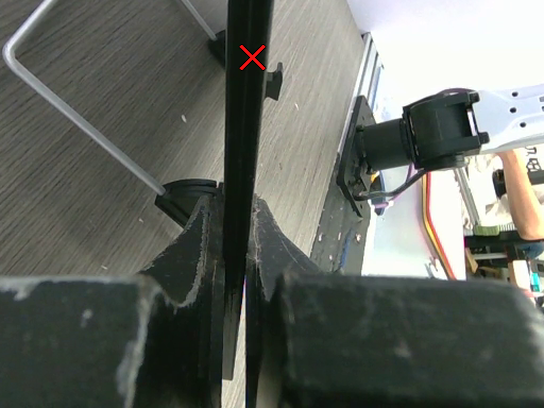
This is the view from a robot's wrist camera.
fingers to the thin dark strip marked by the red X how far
9.2 centimeters
